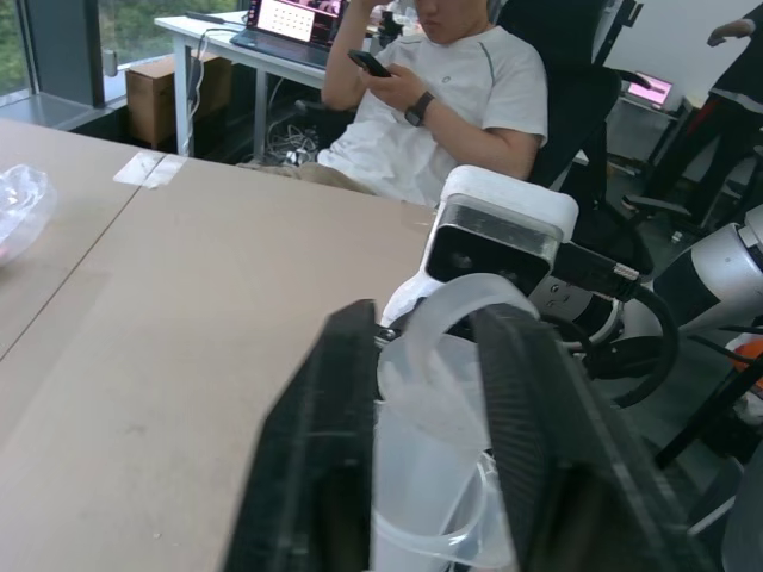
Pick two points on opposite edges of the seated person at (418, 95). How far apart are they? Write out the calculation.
True size ≈ 49.0 cm
Edges: (325, 75), (547, 124)
Size in pixels = √((547 - 325)² + (124 - 75)²) = 227 px
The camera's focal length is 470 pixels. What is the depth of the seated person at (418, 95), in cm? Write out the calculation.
Depth = focal length · true size / size in pixels = 470 · 49.0 / 227 = 101.5 cm
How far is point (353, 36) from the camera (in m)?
0.98
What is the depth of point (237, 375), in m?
0.35
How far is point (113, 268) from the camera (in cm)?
40.5
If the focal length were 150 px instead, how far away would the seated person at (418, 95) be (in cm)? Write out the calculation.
Depth = focal length · true size / size in pixels = 150 · 49.0 / 227 = 32.4 cm
